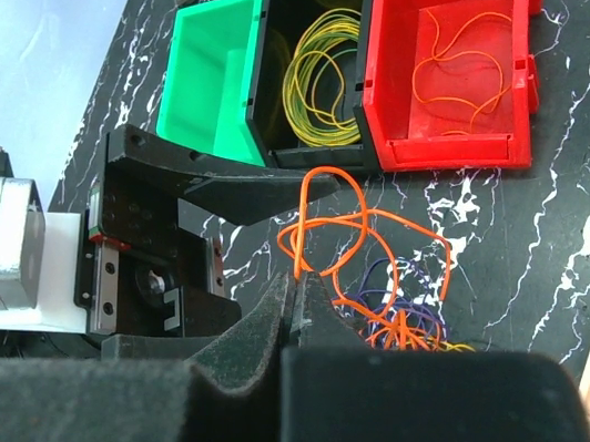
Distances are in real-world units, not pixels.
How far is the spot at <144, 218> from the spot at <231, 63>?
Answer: 37.7 cm
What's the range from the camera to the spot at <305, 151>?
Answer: 44.4 cm
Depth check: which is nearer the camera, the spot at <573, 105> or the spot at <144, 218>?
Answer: The spot at <144, 218>
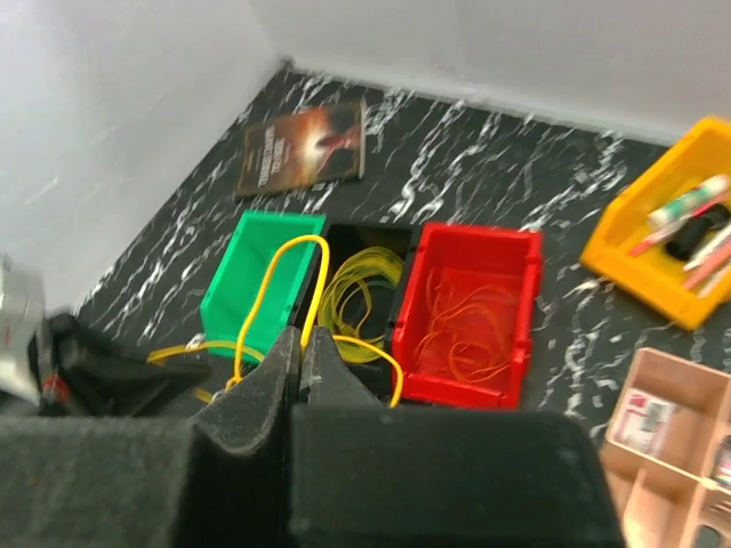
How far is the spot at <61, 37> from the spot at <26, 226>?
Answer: 27.3 cm
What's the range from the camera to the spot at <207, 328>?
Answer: 58.3 cm
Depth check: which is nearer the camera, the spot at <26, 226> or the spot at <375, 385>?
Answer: The spot at <375, 385>
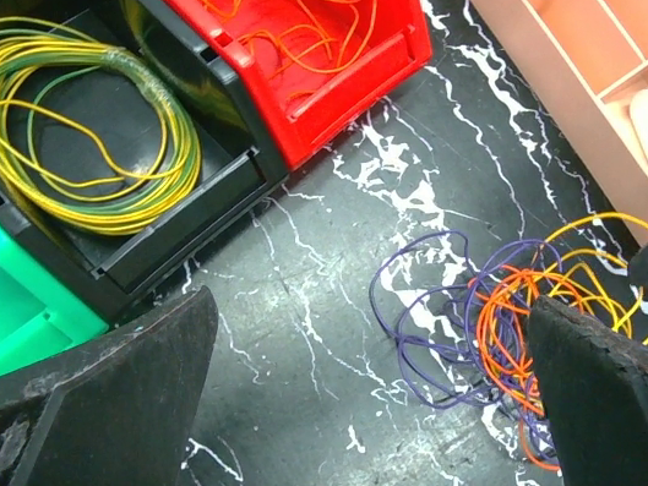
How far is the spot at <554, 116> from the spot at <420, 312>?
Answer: 17.2 cm
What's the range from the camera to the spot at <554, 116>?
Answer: 35.7 cm
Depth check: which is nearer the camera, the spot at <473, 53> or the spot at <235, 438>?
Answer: The spot at <235, 438>
